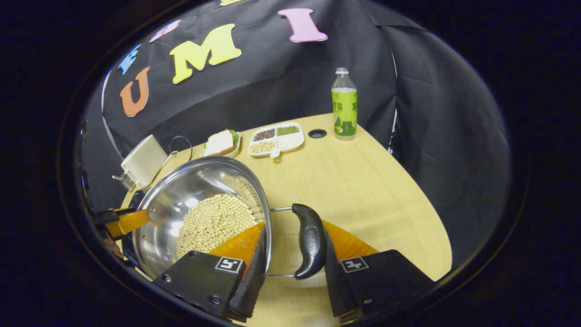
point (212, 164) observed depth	206 millimetres.
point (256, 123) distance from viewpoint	662 millimetres.
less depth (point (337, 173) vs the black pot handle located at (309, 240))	The black pot handle located at (309, 240).
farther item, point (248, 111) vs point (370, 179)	Point (248, 111).
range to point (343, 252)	79 millimetres.
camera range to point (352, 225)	193 millimetres.
